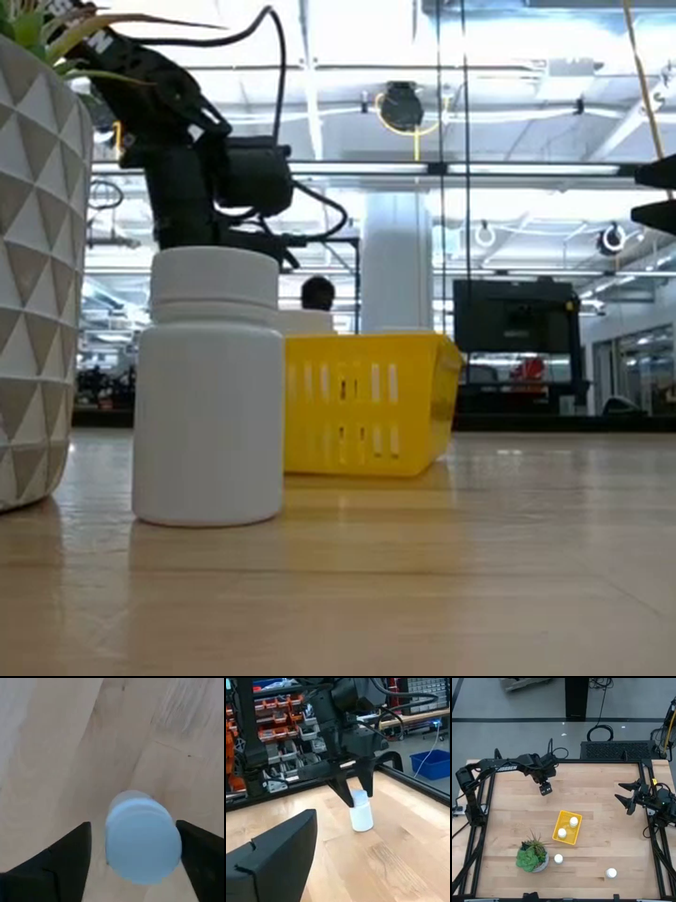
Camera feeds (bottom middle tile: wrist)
the bottle located at column 361, row 813_width	3.9 cm
depth of the bottle located at column 361, row 813	47.8 cm
the bottle located at column 361, row 813 overall length	7.9 cm
